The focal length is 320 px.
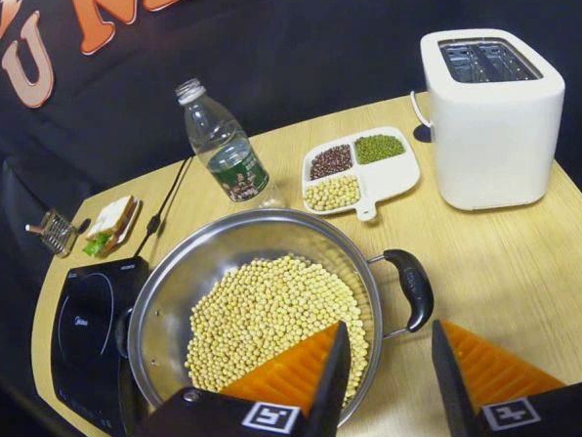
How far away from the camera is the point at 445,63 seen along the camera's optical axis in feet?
0.777

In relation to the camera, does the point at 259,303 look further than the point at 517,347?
Yes

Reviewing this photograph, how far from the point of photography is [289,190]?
42.8 cm

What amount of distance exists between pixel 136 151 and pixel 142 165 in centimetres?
5.1

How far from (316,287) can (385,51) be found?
524mm

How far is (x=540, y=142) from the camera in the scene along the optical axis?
19.3 centimetres

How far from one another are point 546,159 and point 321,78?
49.1cm

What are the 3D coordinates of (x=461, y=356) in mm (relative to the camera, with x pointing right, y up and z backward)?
(58, -58, -95)

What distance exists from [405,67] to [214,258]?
1.729 ft

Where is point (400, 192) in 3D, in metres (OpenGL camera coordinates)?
(0.112, 0.031, -0.315)

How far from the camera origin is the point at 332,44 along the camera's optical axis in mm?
537

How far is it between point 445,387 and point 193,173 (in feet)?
1.943

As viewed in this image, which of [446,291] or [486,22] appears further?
[486,22]

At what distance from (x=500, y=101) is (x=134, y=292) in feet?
1.442

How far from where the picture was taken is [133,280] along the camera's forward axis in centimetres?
37.5

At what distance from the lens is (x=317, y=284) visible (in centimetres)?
27.7

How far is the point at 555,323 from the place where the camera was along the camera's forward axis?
16.5 centimetres

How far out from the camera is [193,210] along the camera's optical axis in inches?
19.49

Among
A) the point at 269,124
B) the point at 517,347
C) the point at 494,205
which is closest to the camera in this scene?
the point at 517,347

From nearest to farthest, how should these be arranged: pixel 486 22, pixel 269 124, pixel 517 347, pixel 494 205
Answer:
pixel 517 347
pixel 494 205
pixel 486 22
pixel 269 124

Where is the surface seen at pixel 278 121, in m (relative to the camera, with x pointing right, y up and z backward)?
(-0.033, 0.234, -0.668)

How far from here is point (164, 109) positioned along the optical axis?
26.35 inches

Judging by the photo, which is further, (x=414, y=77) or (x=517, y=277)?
(x=414, y=77)
